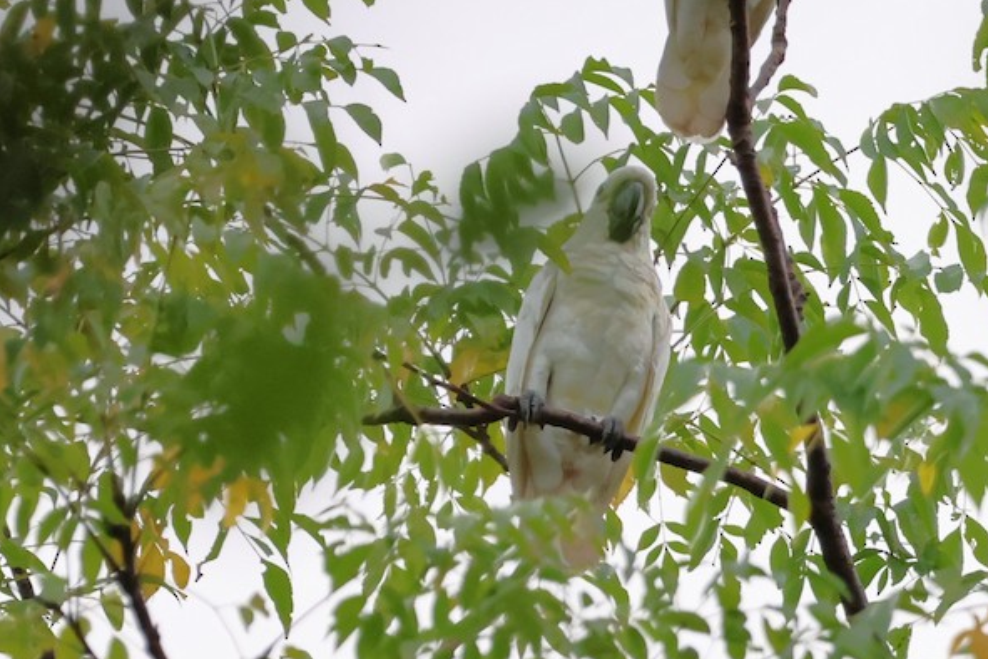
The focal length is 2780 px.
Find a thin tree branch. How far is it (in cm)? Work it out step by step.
Location: (577, 427)
Opposite edges: (365, 418), (786, 487)
Apparent size = sqrt((786 - 365)^2 + (487 - 418)^2) = 427 px
Real size ≈ 37.0 cm
Distance = focal length * real size / apparent size = 2780 * 37.0 / 427 = 240.9 cm
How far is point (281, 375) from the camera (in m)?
1.21
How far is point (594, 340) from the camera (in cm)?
297.4
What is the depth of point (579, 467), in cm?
300.0
